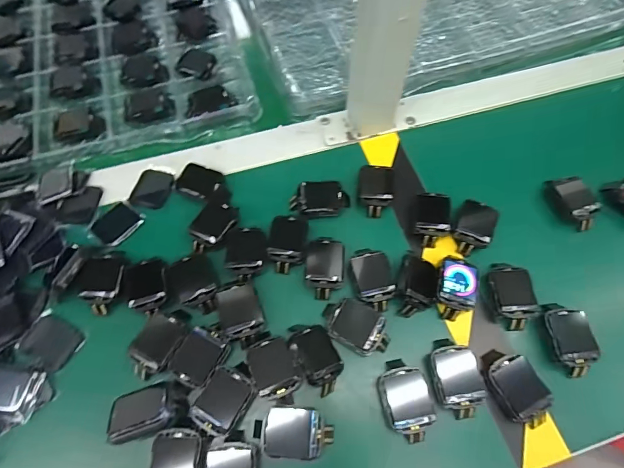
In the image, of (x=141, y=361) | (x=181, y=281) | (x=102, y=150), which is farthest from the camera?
(x=102, y=150)

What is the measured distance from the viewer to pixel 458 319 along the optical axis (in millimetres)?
302

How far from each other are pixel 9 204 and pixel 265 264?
241mm

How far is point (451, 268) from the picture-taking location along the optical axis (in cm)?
30.3

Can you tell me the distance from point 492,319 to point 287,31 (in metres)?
0.38

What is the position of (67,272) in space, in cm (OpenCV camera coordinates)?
(-19.3, 3.1, 30.0)

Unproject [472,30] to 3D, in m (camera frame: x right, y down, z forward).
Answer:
(0.188, -0.238, 0.443)

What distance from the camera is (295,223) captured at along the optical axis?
1.077ft

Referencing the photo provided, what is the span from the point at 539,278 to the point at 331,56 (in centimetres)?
56.8

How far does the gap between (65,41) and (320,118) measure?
0.30 m

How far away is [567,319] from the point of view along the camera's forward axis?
0.955ft

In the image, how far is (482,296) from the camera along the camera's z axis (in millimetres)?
310

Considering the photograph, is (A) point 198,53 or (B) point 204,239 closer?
(B) point 204,239

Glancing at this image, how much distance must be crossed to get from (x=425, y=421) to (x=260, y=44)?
16.09 inches

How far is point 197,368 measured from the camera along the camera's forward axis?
271mm

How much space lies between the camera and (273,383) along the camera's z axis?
27.0 centimetres

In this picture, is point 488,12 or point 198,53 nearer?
point 198,53

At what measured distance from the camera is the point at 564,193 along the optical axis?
13.09 inches

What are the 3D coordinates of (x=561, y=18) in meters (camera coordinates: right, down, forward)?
(0.295, -0.256, 0.448)

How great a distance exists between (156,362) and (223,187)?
156 millimetres

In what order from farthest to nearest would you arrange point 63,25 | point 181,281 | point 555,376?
point 555,376 > point 63,25 > point 181,281

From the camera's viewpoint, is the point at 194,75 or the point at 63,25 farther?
the point at 63,25

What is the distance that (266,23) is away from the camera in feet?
1.45
